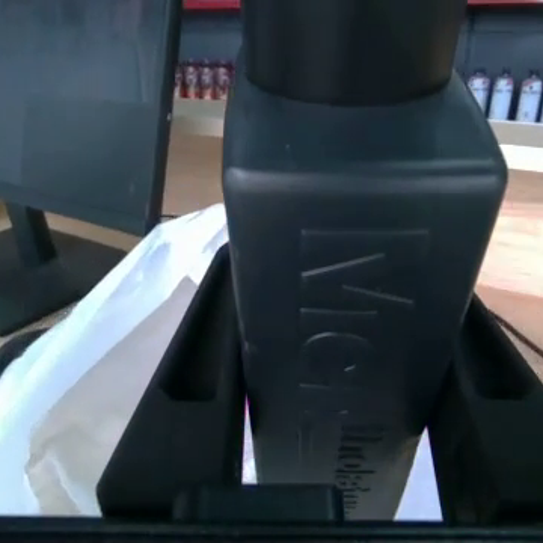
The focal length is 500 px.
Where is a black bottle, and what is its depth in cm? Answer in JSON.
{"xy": [364, 174], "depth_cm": 5.6}
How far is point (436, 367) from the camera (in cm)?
8.0
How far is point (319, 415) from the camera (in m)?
0.089
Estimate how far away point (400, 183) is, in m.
0.056
